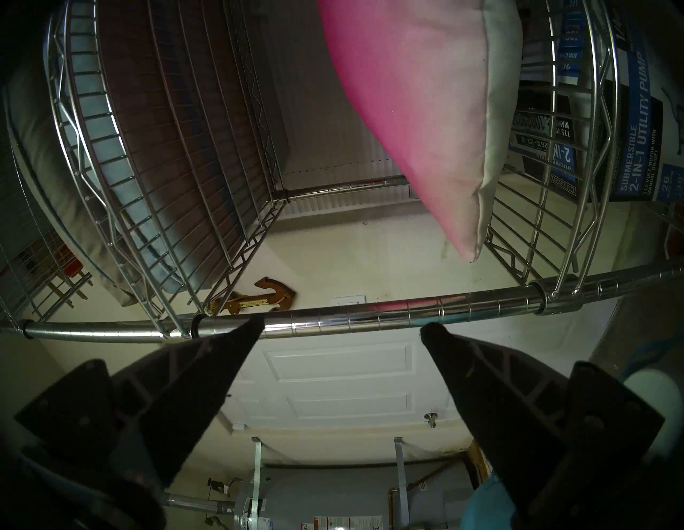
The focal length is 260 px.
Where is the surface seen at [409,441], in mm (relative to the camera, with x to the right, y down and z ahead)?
(403, 1034, 1401)

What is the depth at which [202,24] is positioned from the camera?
31.6 centimetres

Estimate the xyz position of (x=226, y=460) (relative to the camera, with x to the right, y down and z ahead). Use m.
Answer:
(-0.837, 1.459, 1.695)

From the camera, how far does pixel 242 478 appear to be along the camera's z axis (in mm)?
1669

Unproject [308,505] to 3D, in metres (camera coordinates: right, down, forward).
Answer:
(-0.183, 1.404, 1.286)

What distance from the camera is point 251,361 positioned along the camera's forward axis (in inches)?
44.20

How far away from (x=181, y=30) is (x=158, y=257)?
0.302 m

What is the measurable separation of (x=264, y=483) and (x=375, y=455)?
0.733 meters

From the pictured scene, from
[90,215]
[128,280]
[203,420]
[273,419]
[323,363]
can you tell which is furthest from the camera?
[273,419]

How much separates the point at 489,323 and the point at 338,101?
90.8 cm

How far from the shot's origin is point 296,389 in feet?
4.001

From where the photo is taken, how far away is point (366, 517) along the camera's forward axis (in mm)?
1164

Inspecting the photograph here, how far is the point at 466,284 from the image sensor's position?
0.817 meters

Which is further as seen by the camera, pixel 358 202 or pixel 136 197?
pixel 358 202

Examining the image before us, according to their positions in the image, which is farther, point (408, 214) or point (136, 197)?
point (408, 214)

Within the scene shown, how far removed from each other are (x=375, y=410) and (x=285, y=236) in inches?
41.59

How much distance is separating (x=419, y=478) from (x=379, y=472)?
24.1cm

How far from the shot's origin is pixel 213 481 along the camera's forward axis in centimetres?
171.0

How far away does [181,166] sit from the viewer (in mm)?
281

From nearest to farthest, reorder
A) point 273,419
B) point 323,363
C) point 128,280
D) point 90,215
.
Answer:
1. point 90,215
2. point 128,280
3. point 323,363
4. point 273,419

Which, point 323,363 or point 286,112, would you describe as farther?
point 323,363

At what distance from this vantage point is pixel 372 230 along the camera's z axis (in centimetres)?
73.5

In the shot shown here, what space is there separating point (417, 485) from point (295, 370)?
3.319ft
